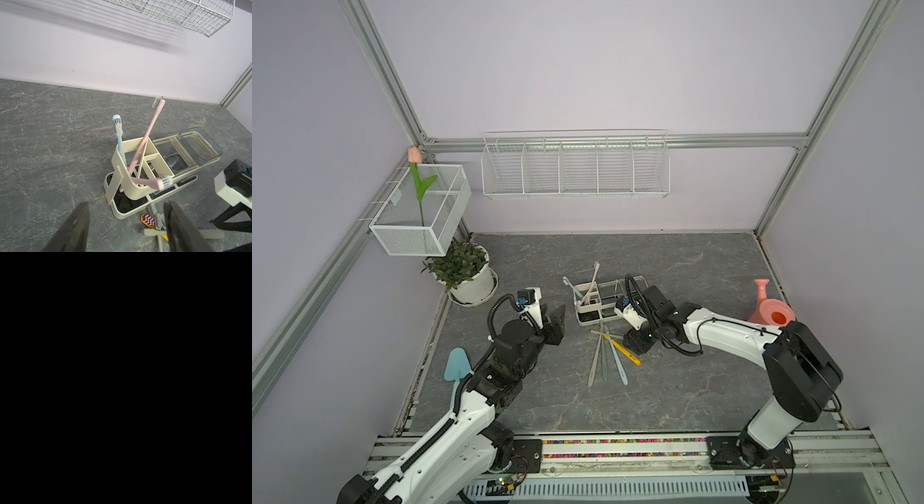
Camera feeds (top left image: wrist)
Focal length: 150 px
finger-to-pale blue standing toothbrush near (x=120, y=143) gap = 0.121 m.
